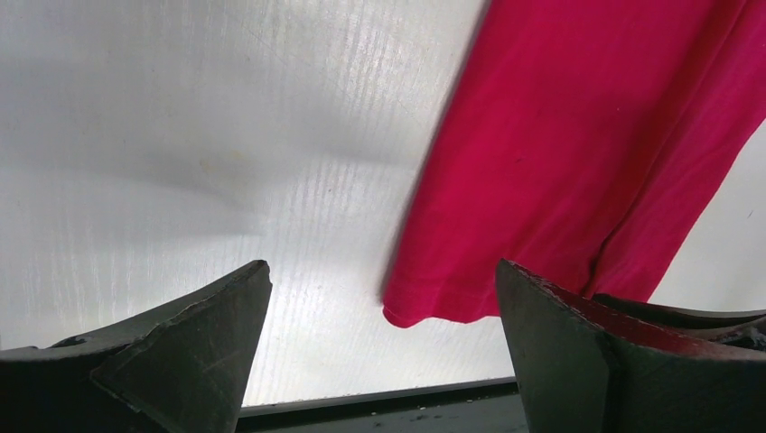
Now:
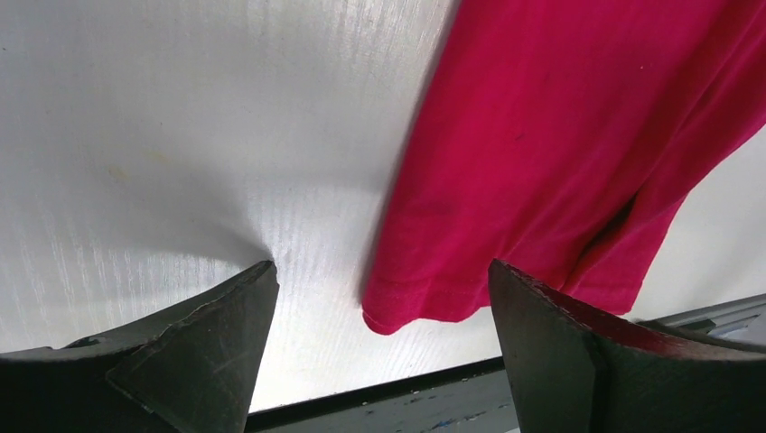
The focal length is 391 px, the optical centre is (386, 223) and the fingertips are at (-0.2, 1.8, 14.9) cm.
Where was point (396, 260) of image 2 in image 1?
[415, 258]
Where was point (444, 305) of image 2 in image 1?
[455, 306]
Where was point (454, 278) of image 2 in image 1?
[464, 282]
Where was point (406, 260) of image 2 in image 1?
[424, 259]
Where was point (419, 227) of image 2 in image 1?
[435, 231]
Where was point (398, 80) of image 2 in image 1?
[419, 109]
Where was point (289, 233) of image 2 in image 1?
[325, 230]
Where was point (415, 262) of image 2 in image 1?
[430, 262]
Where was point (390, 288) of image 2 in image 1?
[409, 283]
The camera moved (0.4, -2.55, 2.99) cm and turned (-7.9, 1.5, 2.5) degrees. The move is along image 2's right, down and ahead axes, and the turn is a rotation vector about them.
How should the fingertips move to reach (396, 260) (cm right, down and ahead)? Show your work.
In image 1: (415, 258)
Lens distortion: small
Without the rotation = (415, 258) rotated by (7.9, -1.5, -2.5) degrees = (405, 203)
Shift in y = 203 - 260 = -57 px
Pixels from centre = 203 - 223 = -20 px
Depth = (focal length × move down - pixels from centre × move ahead) / shift = (391 × (-2.55) - (-20) × 2.99) / (-57) = (-997.05 - (-59.8)) / (-57) = -937.25 / (-57) = 16.4 cm
Right of the camera = (x - centre x) × depth / focal length = (396 - 386) × 16.4 / 391 = 0.4 cm
Down from the camera = (y - centre y) × depth / focal length = (260 - 223) × 16.4 / 391 = 1.6 cm
Offset = (right, down, depth) - fingertips = (0.4, 1.6, 16.4) - (-0.2, 1.8, 14.9) = (0.6, -0.2, 1.5) cm
Is that point where the fingertips would close? maybe
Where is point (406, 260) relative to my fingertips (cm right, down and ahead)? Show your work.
In image 1: (424, 259)
Lens distortion: small
Without the rotation = (424, 259) rotated by (7.9, -1.5, -2.5) degrees = (414, 204)
Shift in y = 204 - 260 = -56 px
Pixels from centre = 204 - 223 = -19 px
Depth = (focal length × move down - pixels from centre × move ahead) / shift = (391 × (-2.55) - (-19) × 2.99) / (-56) = (-997.05 - (-56.81)) / (-56) = -940.24 / (-56) = 16.8 cm
Right of the camera = (x - centre x) × depth / focal length = (406 - 386) × 16.8 / 391 = 0.9 cm
Down from the camera = (y - centre y) × depth / focal length = (260 - 223) × 16.8 / 391 = 1.6 cm
Offset = (right, down, depth) - fingertips = (0.9, 1.6, 16.8) - (-0.2, 1.8, 14.9) = (1.1, -0.2, 1.9) cm
Is that point where the fingertips would close? maybe
